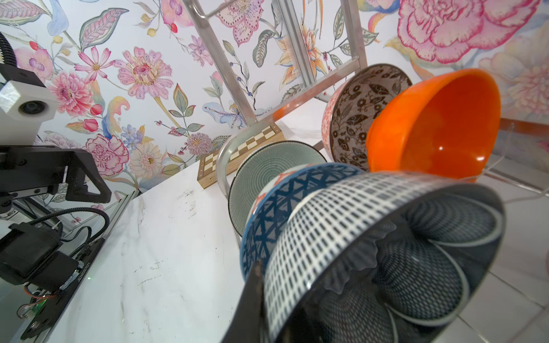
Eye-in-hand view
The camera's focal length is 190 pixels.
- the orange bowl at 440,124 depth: 17.5 cm.
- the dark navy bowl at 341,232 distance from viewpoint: 5.7 cm.
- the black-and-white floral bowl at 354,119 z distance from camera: 25.4 cm.
